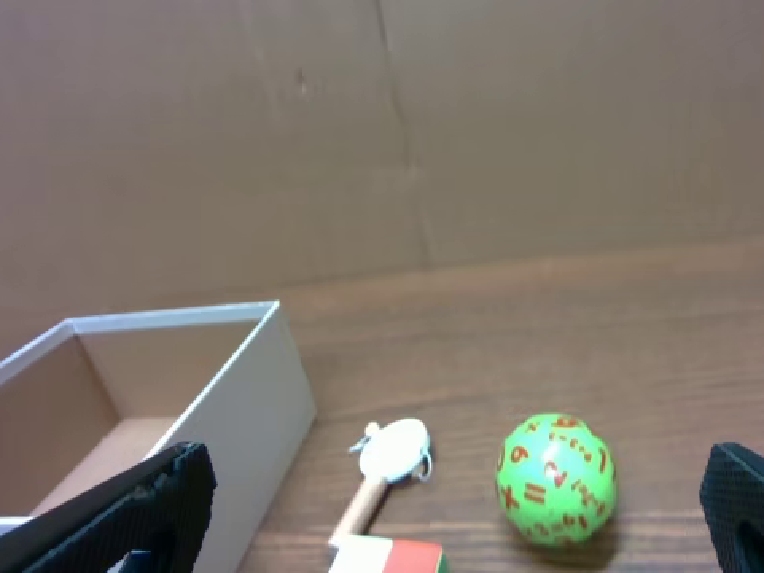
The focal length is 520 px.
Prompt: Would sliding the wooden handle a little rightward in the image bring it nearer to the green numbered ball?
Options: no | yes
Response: yes

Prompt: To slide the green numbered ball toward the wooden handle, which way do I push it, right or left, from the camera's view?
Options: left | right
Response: left

